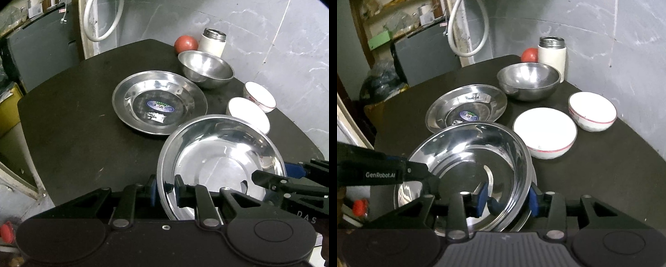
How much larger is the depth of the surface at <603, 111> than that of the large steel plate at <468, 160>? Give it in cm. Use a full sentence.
The extra depth of the surface at <603, 111> over the large steel plate at <468, 160> is 4.1 centimeters.

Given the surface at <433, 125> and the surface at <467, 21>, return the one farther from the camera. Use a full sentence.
Checking the surface at <433, 125> against the surface at <467, 21>, the farther from the camera turns out to be the surface at <467, 21>.

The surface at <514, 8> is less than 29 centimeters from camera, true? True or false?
False

